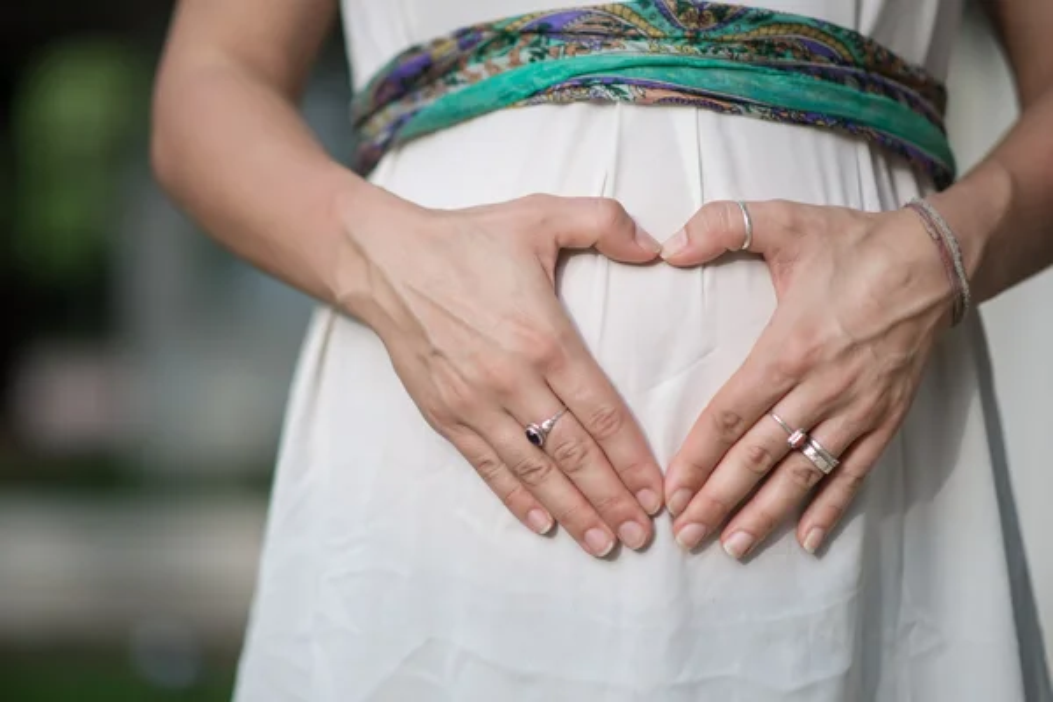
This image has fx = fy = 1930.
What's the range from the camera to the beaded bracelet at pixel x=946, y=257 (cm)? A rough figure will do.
84
